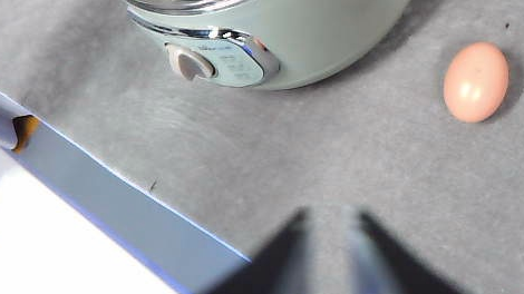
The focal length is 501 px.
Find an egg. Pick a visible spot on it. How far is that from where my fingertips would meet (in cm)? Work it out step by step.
Where the fingertips would meet: at (331, 218), depth ≈ 13.4 cm
Egg: at (476, 82), depth ≈ 34.6 cm
Forward = object depth − fingertip depth = 34.6 − 13.4 = 21.2 cm
Right of the fingertips ≈ 9.9 cm
Down from the fingertips ≈ -5.3 cm
Straight-line distance = √(forward² + right² + down²) = √(21.2² + 9.9² + (-5.3)²) = 24.0 cm
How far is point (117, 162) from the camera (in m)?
0.476
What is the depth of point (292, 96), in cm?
43.6
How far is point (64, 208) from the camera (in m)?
0.474
